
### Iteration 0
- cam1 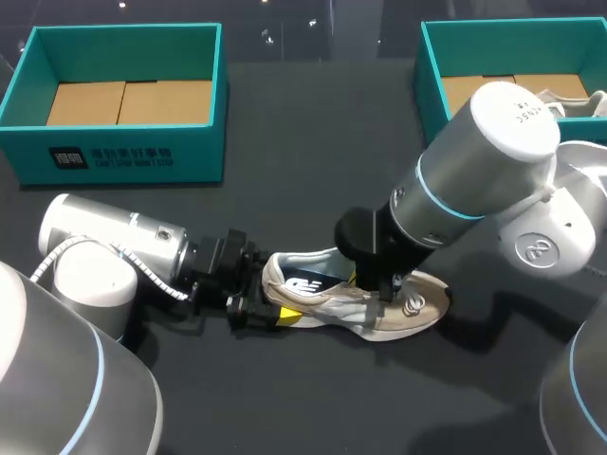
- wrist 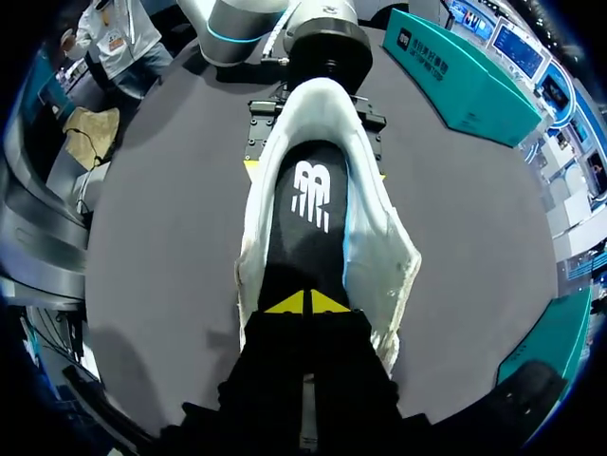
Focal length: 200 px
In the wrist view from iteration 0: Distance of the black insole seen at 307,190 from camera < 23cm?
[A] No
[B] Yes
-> [B]
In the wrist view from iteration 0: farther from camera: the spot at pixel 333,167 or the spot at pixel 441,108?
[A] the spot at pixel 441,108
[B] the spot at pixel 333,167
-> [A]

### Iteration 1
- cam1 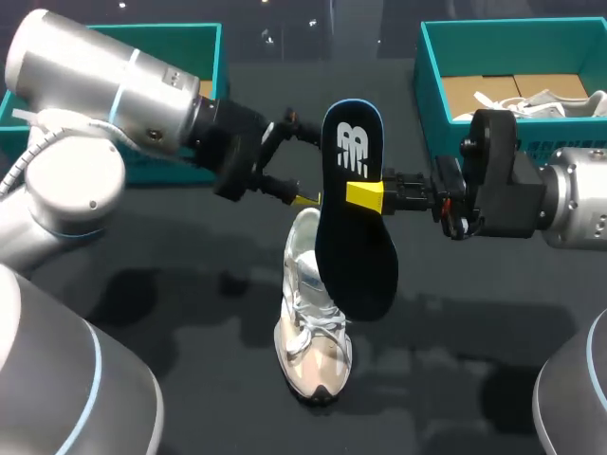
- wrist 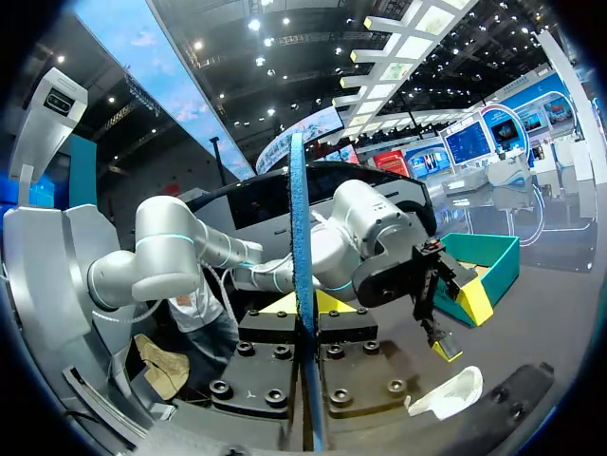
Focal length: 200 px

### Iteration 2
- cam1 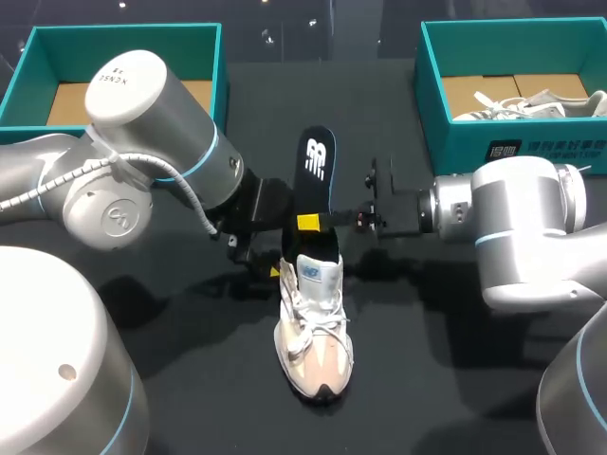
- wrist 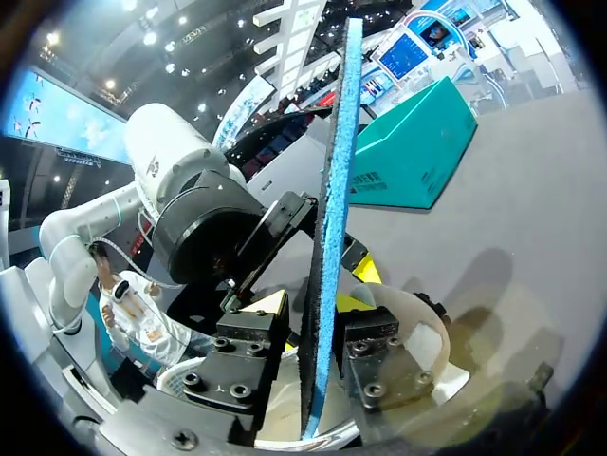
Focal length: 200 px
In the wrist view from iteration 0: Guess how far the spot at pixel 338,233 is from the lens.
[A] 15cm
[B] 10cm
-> [A]
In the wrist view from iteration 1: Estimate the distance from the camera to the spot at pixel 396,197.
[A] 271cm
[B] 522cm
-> [A]
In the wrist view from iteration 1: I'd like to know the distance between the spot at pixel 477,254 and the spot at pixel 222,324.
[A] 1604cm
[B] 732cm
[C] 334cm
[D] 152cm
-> [D]
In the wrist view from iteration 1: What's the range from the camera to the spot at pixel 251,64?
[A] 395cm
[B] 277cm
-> [A]
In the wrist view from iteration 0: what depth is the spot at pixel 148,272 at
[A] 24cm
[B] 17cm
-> [B]
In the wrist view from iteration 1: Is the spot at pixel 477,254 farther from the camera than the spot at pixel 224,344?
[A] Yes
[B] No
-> [B]
